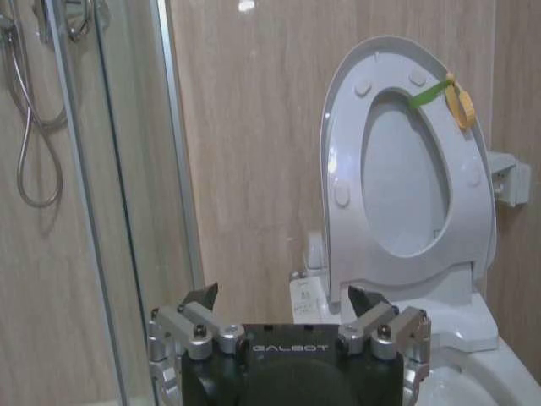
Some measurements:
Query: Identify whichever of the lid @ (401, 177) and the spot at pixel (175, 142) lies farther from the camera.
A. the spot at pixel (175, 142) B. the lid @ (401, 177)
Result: A
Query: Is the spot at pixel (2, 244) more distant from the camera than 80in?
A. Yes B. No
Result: B
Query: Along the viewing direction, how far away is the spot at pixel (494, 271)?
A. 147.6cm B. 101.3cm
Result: B
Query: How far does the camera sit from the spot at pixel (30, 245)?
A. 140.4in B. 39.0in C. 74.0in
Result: B
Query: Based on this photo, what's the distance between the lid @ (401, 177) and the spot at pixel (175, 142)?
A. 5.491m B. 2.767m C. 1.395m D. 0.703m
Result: D
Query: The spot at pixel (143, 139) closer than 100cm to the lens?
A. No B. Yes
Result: B
